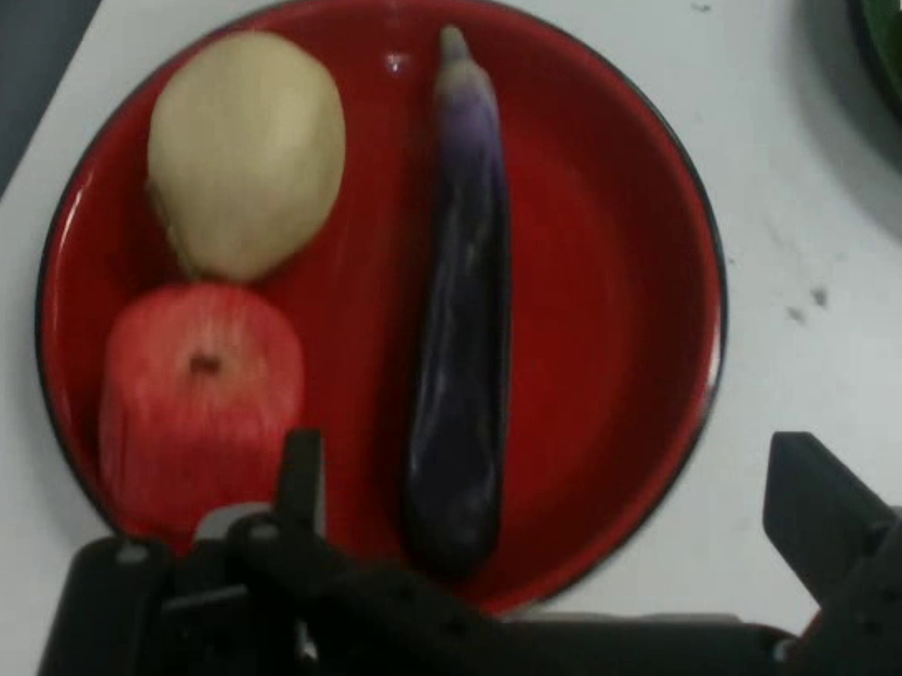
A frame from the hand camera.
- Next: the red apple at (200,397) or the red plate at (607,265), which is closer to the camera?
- The red apple, it seems.
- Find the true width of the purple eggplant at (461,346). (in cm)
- 2.9 cm, roughly.
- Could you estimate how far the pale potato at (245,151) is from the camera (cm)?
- Approximately 34.6 cm.
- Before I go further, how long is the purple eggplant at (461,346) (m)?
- 0.190 m, roughly.
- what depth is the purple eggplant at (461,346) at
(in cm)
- 34.7 cm from the camera.
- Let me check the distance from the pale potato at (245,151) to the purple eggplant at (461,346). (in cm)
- Somewhere around 10.1 cm.
